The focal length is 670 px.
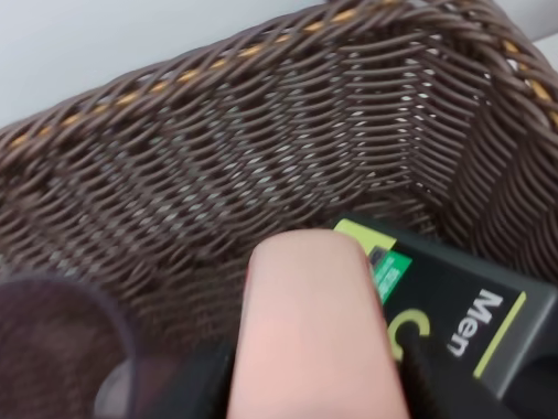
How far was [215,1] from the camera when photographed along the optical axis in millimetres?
403

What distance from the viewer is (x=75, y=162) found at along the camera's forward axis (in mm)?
337

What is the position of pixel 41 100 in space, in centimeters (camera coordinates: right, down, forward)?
(-14.7, -6.7, 41.8)

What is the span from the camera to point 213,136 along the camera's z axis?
34.5 centimetres

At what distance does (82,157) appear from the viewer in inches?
13.25

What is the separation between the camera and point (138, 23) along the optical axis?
401 millimetres

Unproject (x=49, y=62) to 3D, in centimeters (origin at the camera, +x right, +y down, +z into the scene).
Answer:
(-13.7, -8.8, 40.4)

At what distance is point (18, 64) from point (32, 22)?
0.03 m

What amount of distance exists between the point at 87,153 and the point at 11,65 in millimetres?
105

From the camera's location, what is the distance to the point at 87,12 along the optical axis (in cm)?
38.8

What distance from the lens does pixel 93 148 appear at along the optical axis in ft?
1.10

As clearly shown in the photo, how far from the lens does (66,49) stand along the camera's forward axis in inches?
15.80

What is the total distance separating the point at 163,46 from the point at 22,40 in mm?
80

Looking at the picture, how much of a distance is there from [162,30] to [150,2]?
2.0 cm

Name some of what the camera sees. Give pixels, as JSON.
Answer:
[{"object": "green bottle", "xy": [471, 332]}, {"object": "pink bottle", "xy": [311, 354]}, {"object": "mauve cup", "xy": [35, 354]}]
